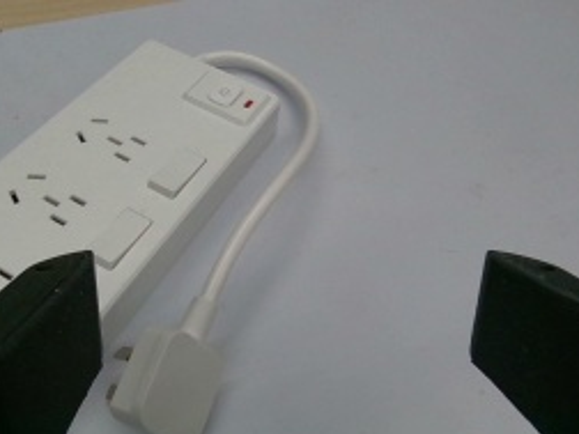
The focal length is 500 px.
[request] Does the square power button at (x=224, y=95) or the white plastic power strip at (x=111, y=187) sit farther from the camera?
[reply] The square power button
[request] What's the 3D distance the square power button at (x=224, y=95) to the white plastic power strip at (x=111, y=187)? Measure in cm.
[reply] 8.1 centimetres
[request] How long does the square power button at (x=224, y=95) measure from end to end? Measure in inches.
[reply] 1.5 inches
